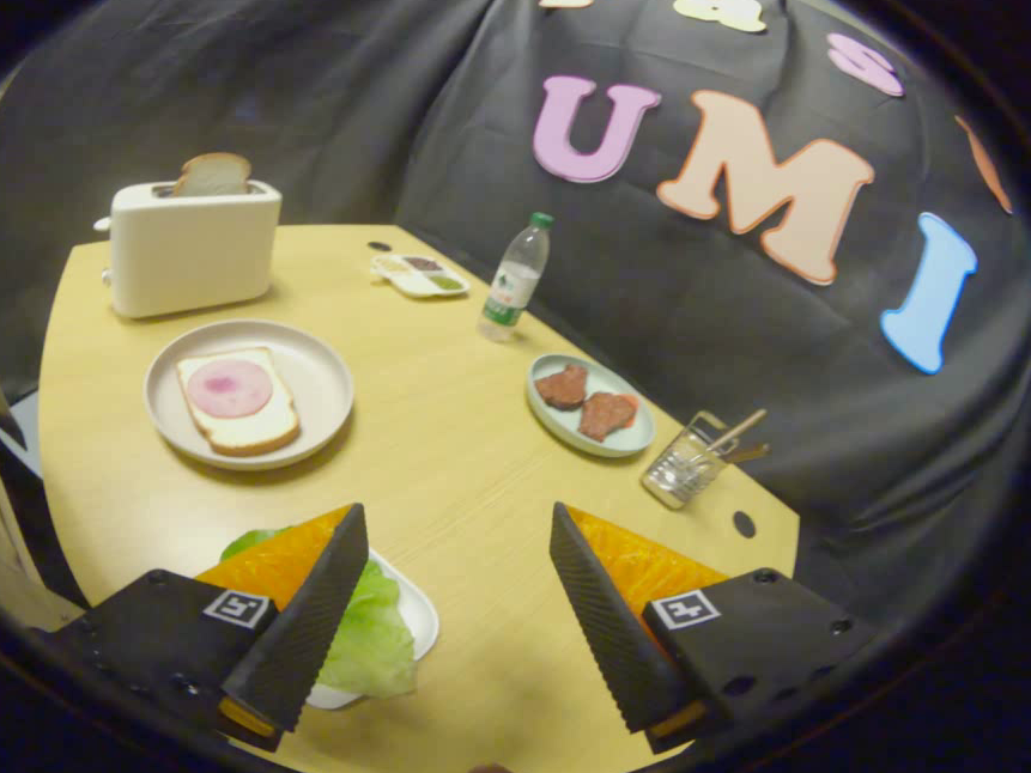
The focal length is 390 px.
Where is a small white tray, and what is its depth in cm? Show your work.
Pixel: (418, 274)
Opposite edges: (372, 271), (469, 283)
Size in the image = √((469 − 372)² + (283 − 271)²) = 98 px
Real size ≈ 18.2 cm
Distance = focal length × real size ÷ size in the image = 390 × 18.2 ÷ 98 = 72.4 cm
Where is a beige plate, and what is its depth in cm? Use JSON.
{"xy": [310, 364], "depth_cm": 40.8}
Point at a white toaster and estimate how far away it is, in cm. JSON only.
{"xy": [190, 248], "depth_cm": 34.3}
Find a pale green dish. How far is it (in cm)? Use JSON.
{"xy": [622, 438], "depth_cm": 50.2}
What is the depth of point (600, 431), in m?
0.49
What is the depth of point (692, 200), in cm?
58.0
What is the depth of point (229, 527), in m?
0.23
